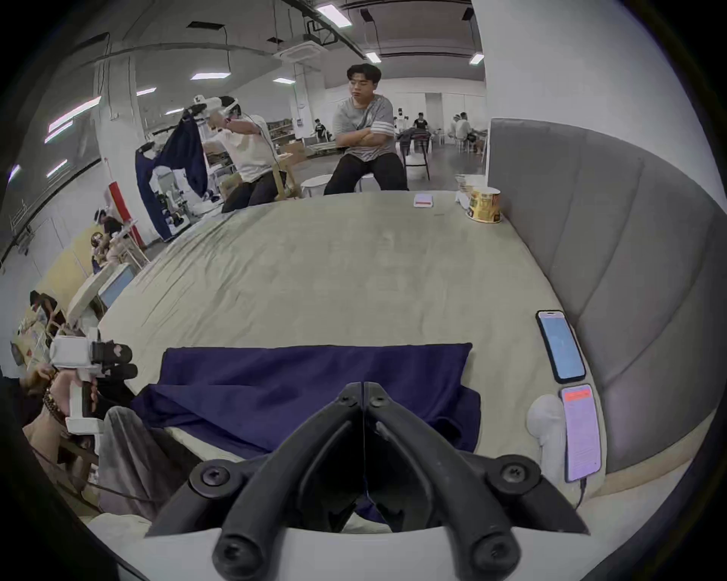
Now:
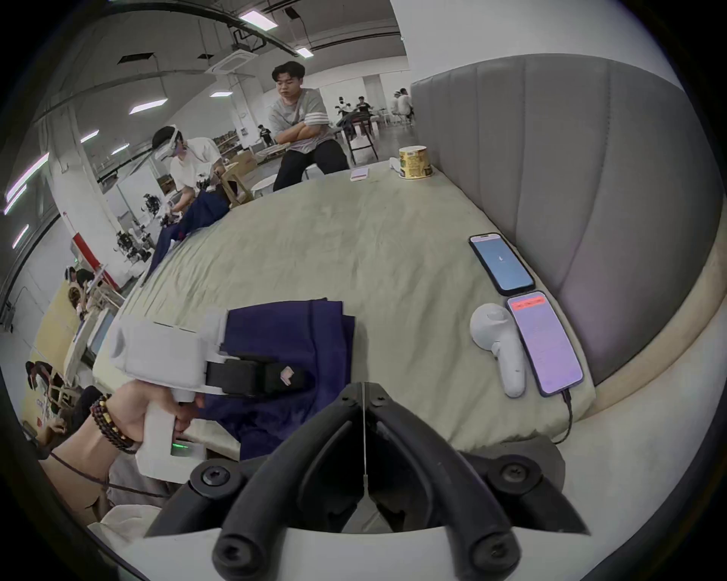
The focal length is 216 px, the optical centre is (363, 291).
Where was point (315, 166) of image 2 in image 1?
[371, 176]
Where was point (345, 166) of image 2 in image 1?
[405, 185]
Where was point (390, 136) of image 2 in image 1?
[442, 158]
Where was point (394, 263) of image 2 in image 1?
[463, 325]
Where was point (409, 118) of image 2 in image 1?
[465, 143]
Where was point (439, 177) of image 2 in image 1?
[507, 227]
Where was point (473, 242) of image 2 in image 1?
[540, 318]
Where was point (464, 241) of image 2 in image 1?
[532, 315]
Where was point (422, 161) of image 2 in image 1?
[494, 206]
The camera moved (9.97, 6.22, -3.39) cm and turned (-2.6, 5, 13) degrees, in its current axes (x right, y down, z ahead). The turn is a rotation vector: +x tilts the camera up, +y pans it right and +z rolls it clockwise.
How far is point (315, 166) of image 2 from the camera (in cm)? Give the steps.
In image 1: (371, 176)
Lens distortion: too large to triangulate
Depth ≈ 135.9 cm
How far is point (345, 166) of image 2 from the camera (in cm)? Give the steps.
In image 1: (405, 185)
Lens distortion: too large to triangulate
Depth ≈ 124.7 cm
